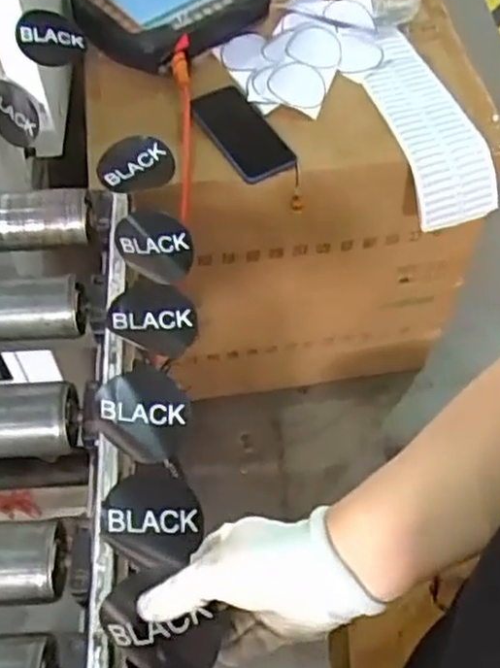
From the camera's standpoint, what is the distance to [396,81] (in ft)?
3.286

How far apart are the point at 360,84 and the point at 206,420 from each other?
64.8cm

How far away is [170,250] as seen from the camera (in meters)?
0.700

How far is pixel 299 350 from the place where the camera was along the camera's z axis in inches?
50.69

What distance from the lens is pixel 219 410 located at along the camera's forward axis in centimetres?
135.2

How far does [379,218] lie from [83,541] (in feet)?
2.085

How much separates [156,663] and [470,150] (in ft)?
2.488

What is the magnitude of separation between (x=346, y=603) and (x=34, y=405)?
0.296 meters

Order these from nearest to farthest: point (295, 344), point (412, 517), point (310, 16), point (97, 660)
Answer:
point (412, 517)
point (97, 660)
point (310, 16)
point (295, 344)

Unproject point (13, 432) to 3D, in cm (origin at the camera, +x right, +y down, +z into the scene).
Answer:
(-18.7, 7.8, 57.7)

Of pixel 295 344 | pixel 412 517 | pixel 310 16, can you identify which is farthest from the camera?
pixel 295 344

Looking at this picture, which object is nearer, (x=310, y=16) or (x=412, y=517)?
(x=412, y=517)

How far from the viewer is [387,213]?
0.999 metres

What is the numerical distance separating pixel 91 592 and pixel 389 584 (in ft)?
0.702

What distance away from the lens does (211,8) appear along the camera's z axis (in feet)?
3.220

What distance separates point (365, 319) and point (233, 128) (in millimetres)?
457

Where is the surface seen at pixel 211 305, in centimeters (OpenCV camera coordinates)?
(-6.0, -4.5, 112.5)

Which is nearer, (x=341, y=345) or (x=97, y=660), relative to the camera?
(x=97, y=660)

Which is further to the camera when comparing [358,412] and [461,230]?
[358,412]

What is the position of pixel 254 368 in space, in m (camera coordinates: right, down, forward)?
(0.008, 0.061, 1.311)

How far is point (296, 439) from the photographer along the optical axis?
132.1 cm

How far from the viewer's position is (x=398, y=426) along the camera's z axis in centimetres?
137.0

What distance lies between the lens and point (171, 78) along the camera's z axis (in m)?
0.984
